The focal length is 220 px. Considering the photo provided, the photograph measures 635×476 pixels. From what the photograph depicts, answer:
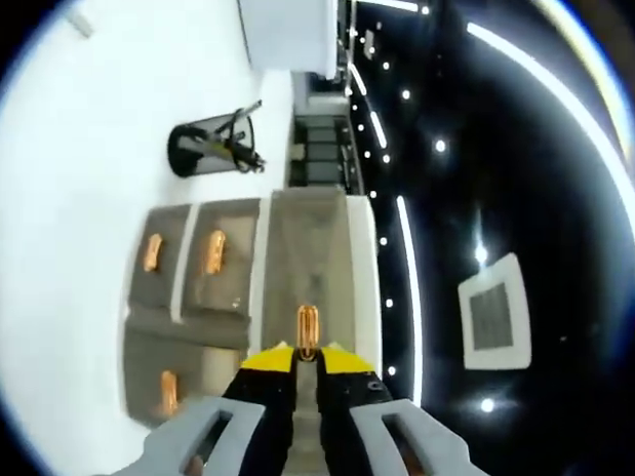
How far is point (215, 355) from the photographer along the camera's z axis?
0.422 feet

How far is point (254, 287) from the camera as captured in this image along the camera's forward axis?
0.150 metres

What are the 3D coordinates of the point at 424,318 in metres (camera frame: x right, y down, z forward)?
(1.732, 1.278, 3.034)

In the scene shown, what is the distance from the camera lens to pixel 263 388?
0.217ft

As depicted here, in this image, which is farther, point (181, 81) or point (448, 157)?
point (448, 157)

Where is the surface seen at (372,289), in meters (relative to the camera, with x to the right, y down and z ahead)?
(0.040, 0.037, 0.148)

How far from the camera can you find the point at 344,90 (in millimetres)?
5309

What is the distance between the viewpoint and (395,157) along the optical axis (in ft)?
13.780

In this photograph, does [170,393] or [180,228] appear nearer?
[170,393]

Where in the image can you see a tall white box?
(287,30)

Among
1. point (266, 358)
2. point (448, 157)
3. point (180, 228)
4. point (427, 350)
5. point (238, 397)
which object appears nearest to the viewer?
point (238, 397)

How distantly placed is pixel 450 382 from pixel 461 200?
2.496 m

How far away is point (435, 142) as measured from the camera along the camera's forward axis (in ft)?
9.323

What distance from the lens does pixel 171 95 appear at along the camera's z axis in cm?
19.3

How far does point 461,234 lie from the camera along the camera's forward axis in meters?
2.441

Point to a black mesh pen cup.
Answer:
[210,148]

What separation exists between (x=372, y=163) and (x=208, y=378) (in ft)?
18.716

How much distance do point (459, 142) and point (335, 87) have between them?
4523mm

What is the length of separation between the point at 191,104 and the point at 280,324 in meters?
0.333
